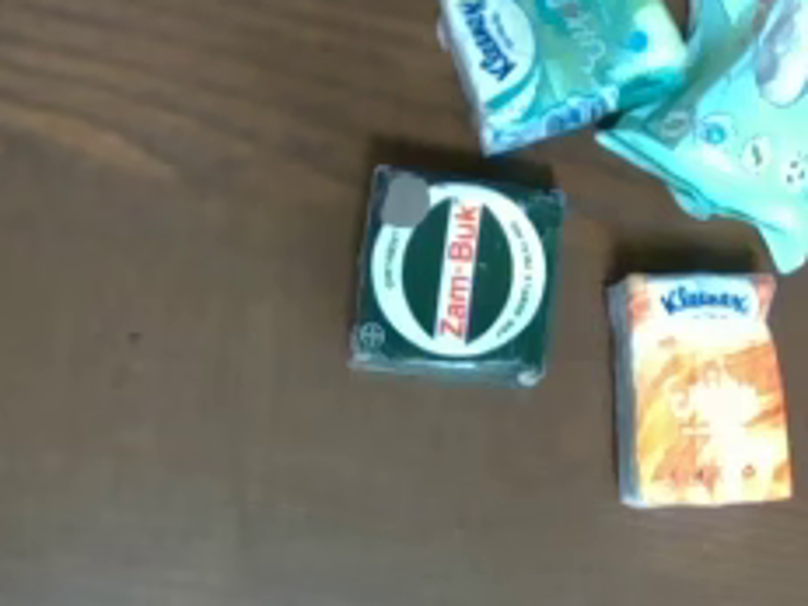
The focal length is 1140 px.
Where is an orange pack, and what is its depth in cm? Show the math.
Pixel: (697, 369)
Edge pixels: (692, 275), (707, 502)
Size in pixels = sqrt((707 - 692)^2 + (502 - 275)^2) = 227 px
True size: about 7.2 cm
Distance from the camera = focal length * true size / size in pixels = 1140 * 7.2 / 227 = 36.2 cm
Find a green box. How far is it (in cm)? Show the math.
Pixel: (466, 232)
Edge pixels: (446, 372), (468, 180)
Size in pixels = sqrt((468 - 446)^2 + (372 - 180)^2) = 193 px
True size: about 6.1 cm
Distance from the camera = focal length * true size / size in pixels = 1140 * 6.1 / 193 = 36.0 cm
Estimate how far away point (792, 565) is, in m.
0.390
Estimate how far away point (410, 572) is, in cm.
37.8
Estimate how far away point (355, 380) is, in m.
0.380
